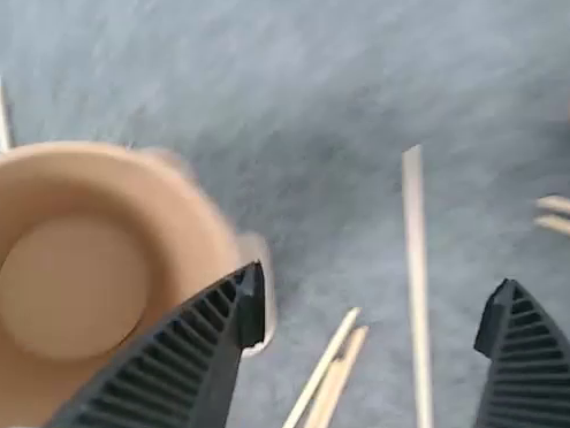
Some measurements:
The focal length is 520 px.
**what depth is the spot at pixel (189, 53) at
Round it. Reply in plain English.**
The spot at pixel (189, 53) lies at roughly 36 cm from the camera.

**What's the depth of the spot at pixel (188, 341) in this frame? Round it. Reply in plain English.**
From the viewpoint of this photo, the spot at pixel (188, 341) is 11 cm away.

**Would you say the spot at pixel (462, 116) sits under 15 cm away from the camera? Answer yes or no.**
No.

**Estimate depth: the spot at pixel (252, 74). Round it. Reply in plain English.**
The depth of the spot at pixel (252, 74) is 35 cm.

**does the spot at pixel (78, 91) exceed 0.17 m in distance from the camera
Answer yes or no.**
Yes.

